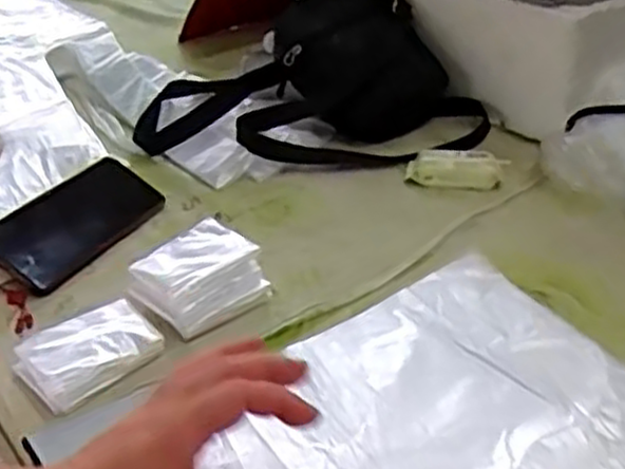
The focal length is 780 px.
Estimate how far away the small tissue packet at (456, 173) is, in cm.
80.3
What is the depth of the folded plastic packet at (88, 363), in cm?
58.6
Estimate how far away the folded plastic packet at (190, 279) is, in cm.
63.4
